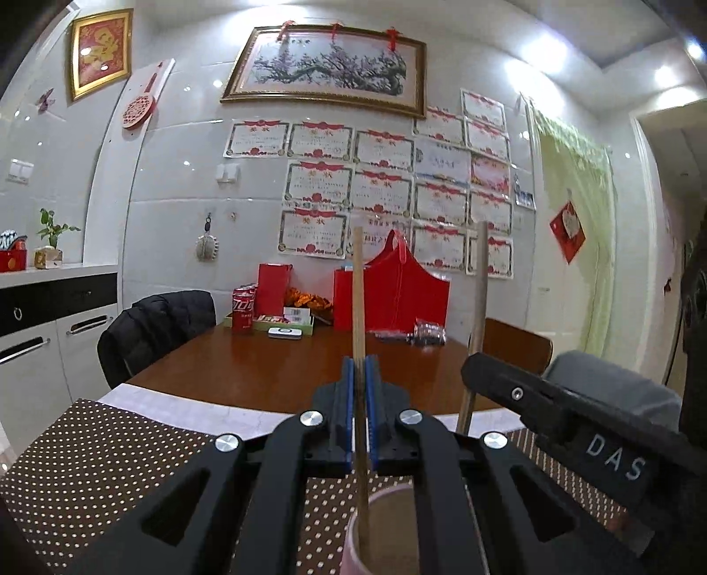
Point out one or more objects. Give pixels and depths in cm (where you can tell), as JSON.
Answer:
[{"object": "pink paper cup", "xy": [354, 544]}, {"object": "red bag", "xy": [398, 297], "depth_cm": 93.7}, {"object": "white cabinet", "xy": [40, 336]}, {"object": "brown wooden table", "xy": [283, 367], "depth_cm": 54.8}, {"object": "light wooden chopstick", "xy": [359, 301], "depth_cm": 15.8}, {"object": "jacket", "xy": [155, 323], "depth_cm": 56.2}]

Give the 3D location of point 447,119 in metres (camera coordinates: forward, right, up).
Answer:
(1.081, 0.449, 0.866)

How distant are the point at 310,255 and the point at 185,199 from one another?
2.115 ft

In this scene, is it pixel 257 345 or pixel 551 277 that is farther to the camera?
pixel 551 277

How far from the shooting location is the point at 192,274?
3.389 ft

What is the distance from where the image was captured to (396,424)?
0.075m

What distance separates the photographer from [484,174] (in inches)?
44.78

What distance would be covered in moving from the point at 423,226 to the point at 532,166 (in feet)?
2.699

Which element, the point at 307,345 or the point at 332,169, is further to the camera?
the point at 332,169

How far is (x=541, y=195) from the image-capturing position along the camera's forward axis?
47.21 inches

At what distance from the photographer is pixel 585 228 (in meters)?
1.401

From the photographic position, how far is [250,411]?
0.355m

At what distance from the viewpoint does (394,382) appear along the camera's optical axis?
533 millimetres

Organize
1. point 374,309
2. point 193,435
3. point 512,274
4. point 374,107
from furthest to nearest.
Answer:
point 512,274
point 374,107
point 374,309
point 193,435

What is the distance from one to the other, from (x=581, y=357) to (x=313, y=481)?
0.655 metres

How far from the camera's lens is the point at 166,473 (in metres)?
0.186

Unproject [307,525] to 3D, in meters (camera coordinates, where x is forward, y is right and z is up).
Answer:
(0.176, -0.043, -0.205)

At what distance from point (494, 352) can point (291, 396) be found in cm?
76.5
